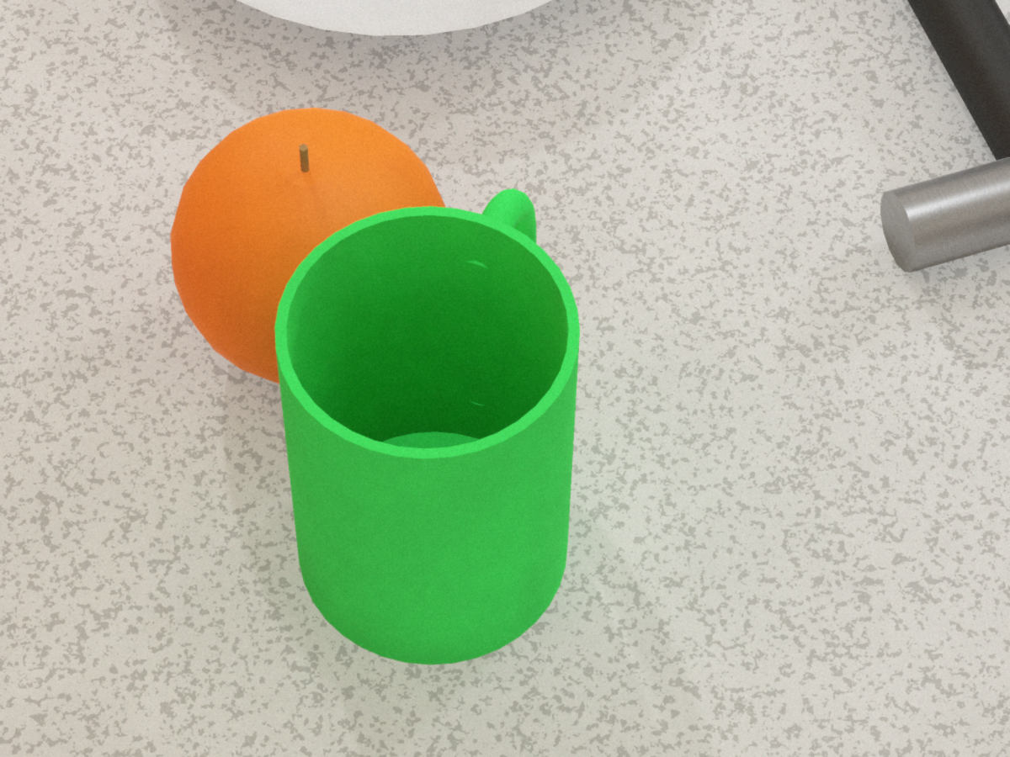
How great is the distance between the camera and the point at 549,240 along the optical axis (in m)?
0.875

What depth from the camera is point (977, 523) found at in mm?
820

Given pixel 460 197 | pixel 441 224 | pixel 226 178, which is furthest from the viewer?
pixel 460 197

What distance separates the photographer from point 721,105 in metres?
0.906

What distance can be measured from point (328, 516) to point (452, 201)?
0.567ft

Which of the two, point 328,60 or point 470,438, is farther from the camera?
point 328,60

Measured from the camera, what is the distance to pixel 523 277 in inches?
29.32

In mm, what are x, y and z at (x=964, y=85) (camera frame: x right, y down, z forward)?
(149, -95, 891)

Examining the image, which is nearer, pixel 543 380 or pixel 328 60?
pixel 543 380

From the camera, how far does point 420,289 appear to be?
768 mm

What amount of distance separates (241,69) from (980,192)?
24.7 cm

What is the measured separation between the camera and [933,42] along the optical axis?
90.6 cm

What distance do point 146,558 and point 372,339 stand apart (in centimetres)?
9.8

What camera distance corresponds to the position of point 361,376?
79.3 cm

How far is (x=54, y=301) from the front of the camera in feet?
2.823

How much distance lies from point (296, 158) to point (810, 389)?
176 mm

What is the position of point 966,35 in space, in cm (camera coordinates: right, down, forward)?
(15.0, -11.2, 89.3)
